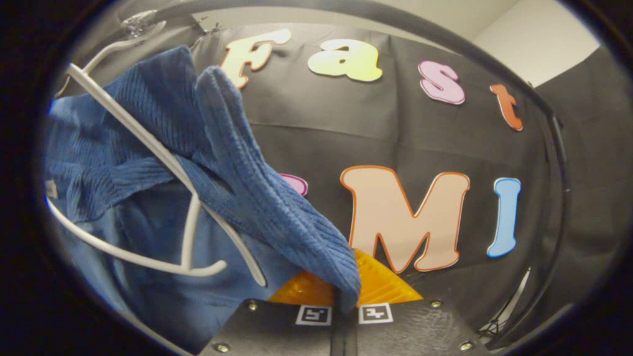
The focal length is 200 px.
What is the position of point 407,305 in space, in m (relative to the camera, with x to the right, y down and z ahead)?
(0.036, 0.064, 0.062)

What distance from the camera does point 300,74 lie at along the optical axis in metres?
0.529

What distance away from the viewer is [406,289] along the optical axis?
81mm

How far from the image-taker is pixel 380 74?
1.735ft

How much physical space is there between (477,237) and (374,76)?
63.2cm

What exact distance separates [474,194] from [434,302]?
20.57 inches

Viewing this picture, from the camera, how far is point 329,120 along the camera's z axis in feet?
1.542

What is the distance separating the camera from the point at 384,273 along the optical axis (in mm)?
101

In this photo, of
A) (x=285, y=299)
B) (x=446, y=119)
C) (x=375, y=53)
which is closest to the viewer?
(x=285, y=299)

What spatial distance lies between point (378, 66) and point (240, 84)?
458mm

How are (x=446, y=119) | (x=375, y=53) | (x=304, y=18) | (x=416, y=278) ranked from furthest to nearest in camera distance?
(x=304, y=18) > (x=375, y=53) > (x=446, y=119) > (x=416, y=278)

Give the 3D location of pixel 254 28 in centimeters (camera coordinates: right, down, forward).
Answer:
(-33.3, -78.3, 64.6)

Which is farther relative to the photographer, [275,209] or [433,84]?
[433,84]

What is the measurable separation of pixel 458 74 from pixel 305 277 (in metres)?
0.942

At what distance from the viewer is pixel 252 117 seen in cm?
48.6

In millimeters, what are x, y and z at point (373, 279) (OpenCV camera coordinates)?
(30, 66, 97)

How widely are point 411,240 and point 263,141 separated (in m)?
0.434

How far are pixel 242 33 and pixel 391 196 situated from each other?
977mm

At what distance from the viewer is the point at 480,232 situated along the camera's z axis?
393mm

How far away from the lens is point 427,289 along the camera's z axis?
14.54 inches

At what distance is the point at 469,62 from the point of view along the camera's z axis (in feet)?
2.009

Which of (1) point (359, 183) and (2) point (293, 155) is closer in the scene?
(1) point (359, 183)
